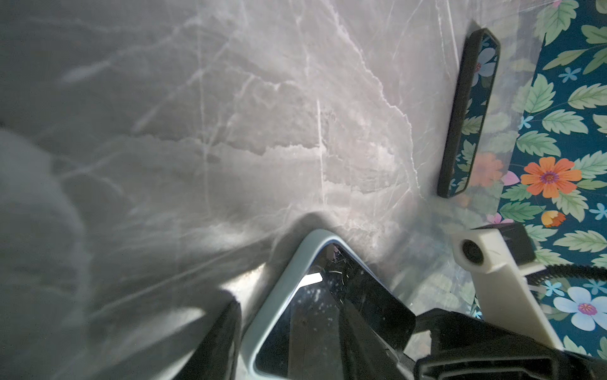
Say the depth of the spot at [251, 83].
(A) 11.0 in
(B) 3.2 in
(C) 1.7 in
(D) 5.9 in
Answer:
(B)
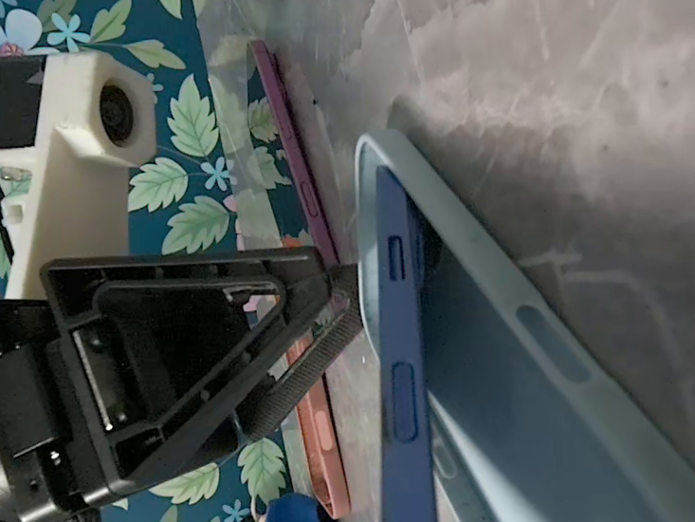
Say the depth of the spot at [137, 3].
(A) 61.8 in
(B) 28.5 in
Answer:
(B)
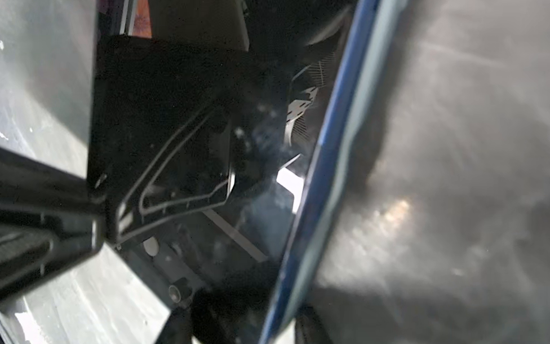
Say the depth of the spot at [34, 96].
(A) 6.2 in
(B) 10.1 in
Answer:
(A)
